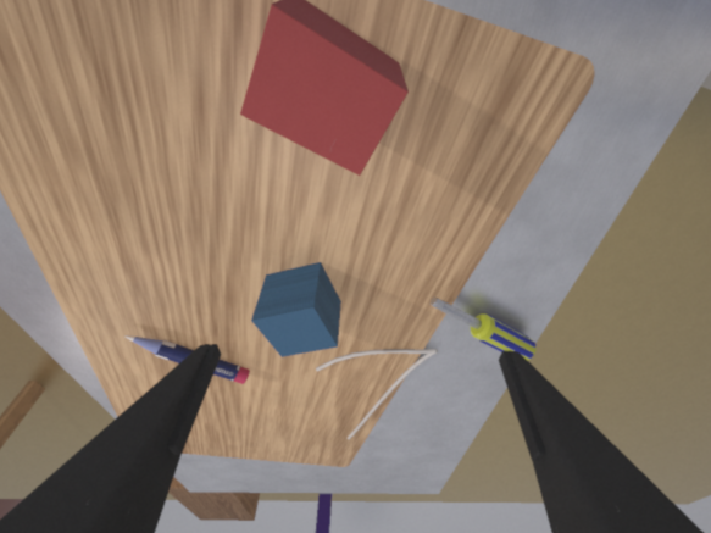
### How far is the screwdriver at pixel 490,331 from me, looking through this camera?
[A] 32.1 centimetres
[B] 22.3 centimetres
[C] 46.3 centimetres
A

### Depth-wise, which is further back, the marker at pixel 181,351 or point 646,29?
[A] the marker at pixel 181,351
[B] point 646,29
A

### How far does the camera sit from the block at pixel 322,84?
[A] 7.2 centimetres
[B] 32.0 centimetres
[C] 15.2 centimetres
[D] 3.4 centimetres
C

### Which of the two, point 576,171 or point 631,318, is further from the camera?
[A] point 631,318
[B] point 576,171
A

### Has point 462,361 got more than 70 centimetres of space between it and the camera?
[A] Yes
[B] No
B

